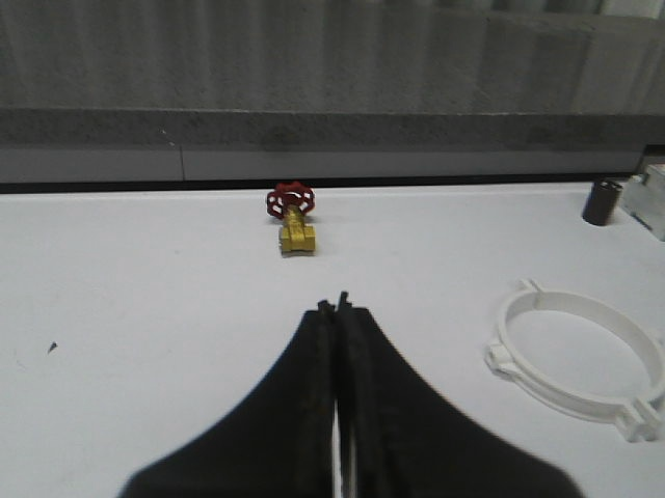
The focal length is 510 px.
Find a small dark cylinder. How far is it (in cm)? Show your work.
Pixel: (601, 201)
Edge pixels: (592, 223), (610, 181)
Span in pixels = √((610 - 592)² + (223 - 181)²) = 46 px
Actual span ≈ 5.1 cm
Depth = focal length × actual span / span in pixels = 510 × 5.1 / 46 = 56.5 cm
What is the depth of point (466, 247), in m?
0.533
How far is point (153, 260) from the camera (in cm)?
48.0
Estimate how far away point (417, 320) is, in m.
0.437
